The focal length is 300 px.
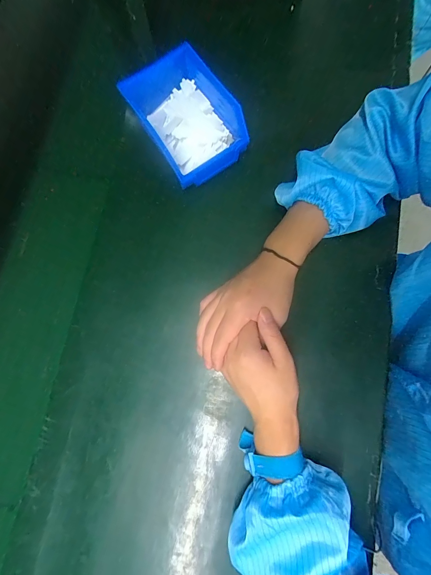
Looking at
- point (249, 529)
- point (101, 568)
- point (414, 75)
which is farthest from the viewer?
point (414, 75)

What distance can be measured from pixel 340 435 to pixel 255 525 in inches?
5.32

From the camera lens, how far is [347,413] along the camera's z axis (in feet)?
1.118

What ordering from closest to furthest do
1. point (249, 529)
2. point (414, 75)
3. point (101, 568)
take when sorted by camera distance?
point (249, 529), point (101, 568), point (414, 75)

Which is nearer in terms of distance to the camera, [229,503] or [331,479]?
[331,479]

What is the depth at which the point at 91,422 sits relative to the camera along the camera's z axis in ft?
1.169

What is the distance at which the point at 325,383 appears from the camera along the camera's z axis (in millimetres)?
349

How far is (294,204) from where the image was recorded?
0.351 m

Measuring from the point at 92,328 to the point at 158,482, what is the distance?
0.645 feet

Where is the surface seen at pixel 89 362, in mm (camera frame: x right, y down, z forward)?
(-158, 94, 372)

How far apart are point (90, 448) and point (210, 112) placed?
1.467 ft

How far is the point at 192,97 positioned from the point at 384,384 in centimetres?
43.5

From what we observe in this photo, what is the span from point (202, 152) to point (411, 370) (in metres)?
0.355

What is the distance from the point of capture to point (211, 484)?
334mm

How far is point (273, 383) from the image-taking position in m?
0.298

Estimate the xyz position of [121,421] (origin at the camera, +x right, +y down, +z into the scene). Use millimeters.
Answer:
(-113, 160, 355)

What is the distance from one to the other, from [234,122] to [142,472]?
17.05 inches

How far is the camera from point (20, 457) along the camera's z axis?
35.4 cm

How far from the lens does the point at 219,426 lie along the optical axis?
0.346m

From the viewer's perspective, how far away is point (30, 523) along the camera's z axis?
0.337m

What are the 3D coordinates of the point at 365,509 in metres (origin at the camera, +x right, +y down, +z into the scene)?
(0.161, 0.239, 0.319)

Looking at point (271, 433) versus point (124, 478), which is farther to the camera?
point (124, 478)

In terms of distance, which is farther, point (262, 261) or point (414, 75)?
point (414, 75)
